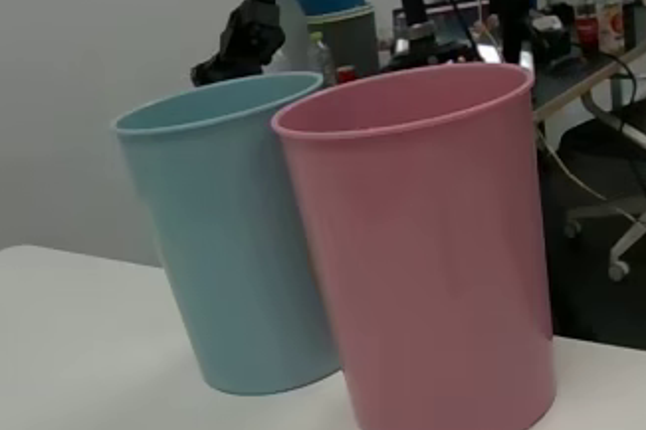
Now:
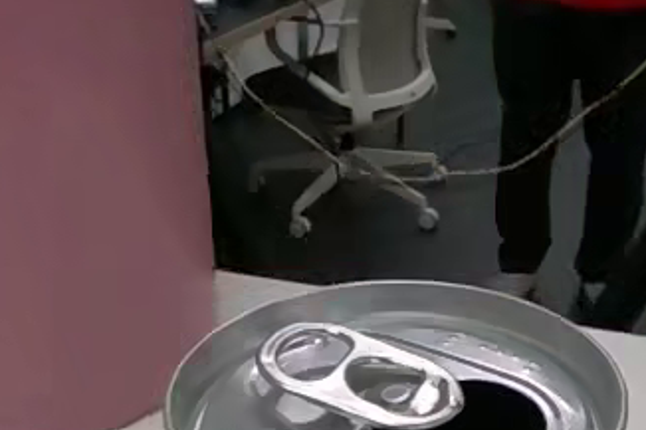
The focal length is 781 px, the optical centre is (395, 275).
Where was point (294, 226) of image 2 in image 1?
[612, 270]
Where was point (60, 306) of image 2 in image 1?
[463, 367]
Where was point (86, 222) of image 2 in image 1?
[480, 316]
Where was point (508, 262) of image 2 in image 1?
out of view
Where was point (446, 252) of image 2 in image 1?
out of view
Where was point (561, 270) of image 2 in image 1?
out of view
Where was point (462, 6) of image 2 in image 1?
out of view
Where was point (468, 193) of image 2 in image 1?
out of view
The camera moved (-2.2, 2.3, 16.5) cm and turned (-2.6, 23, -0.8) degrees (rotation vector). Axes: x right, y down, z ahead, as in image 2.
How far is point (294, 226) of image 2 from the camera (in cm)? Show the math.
Match in image 1: (612, 270)
Lens distortion: small
Corrected for the turn = (612, 270) rotated by (2.6, -23, 0.8) degrees = (293, 235)
Parallax in y = 235 - 226 = 9 px, too small to triangulate
Estimated depth ≈ 243.1 cm
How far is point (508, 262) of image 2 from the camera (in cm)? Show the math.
Match in image 1: out of view, so can't triangulate
Estimated depth ≈ 203.3 cm
